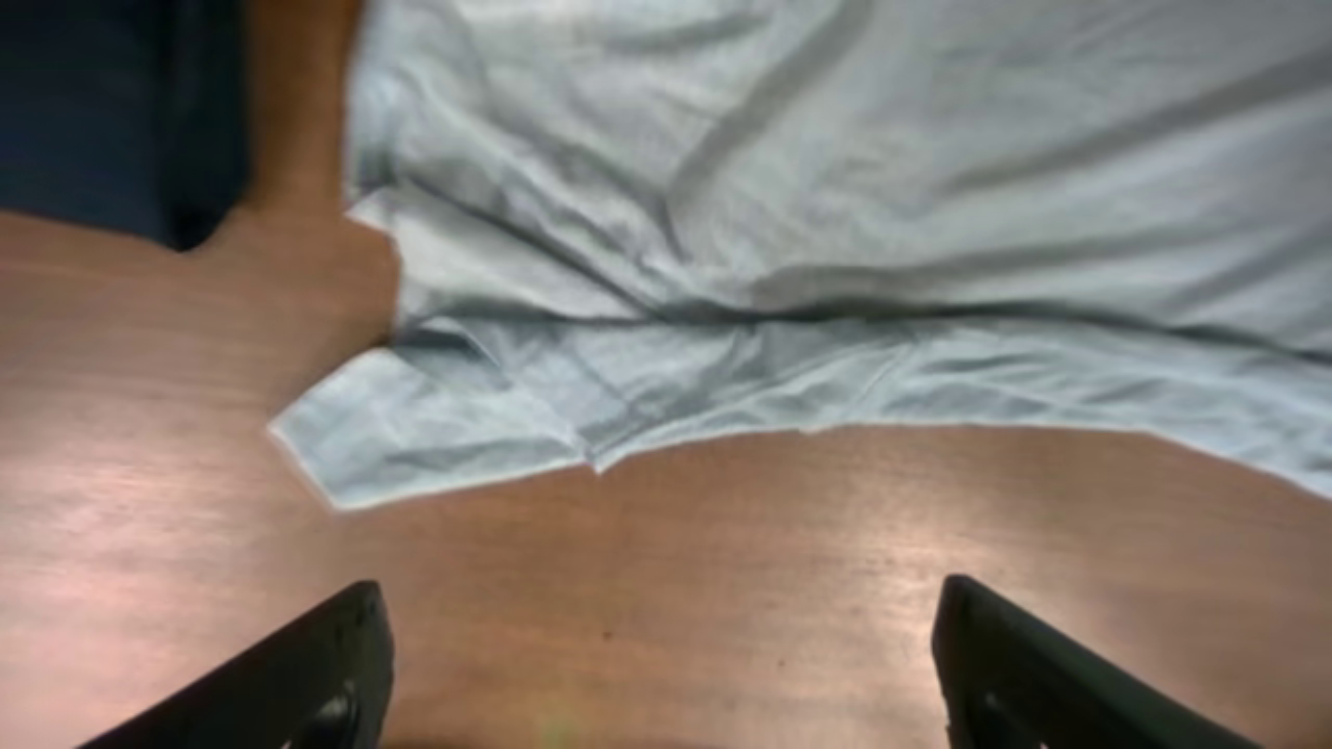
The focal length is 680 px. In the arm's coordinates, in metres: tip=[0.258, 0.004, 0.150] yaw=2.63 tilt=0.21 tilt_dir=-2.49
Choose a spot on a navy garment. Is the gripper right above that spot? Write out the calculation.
Navy garment: at (121, 69)
Where the gripper would land: (630, 360)
Gap right in the picture: about -0.130 m
Gap up in the picture: about 0.087 m
Picture right, in the arm's axes = (cos(yaw), sin(yaw)) = (cos(2.63), sin(2.63)) = (-0.872, 0.490)
Picture up, in the arm's axes = (-sin(yaw), cos(yaw)) = (-0.490, -0.872)
Move = gap right * picture right + gap up * picture up = -0.130 * (-0.872, 0.490) + 0.087 * (-0.490, -0.872) = (0.071, -0.140) m
Goal = tip + move = (0.258, 0.004) + (0.071, -0.140) = (0.329, -0.136) m
Distance to move = sqrt(0.071^2 + (-0.140)^2) = 0.157 m
Lined up (within 0.02 m)? 0.157 >= 0.02, so no
